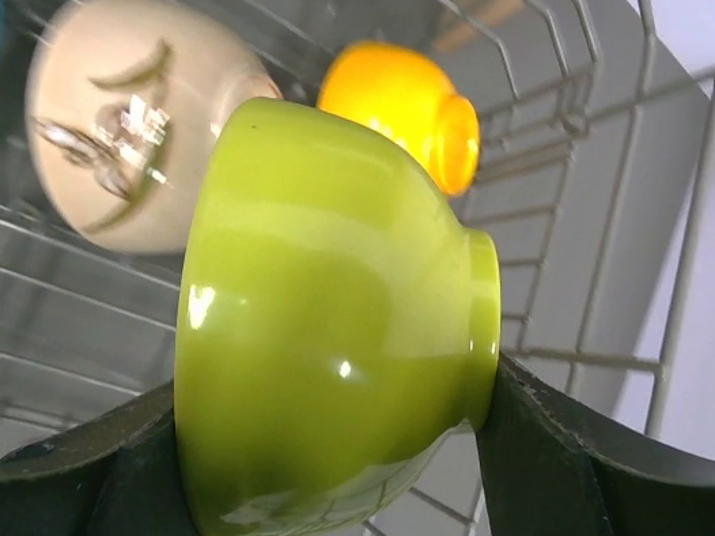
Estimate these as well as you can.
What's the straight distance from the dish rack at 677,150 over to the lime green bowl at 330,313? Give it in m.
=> 0.61 metres
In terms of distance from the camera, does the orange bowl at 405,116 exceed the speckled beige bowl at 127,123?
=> yes
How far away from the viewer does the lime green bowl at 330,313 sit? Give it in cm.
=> 9 centimetres
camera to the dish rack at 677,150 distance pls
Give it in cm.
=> 56 centimetres
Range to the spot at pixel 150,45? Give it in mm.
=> 201 millimetres
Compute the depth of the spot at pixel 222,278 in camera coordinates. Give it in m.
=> 0.08 metres
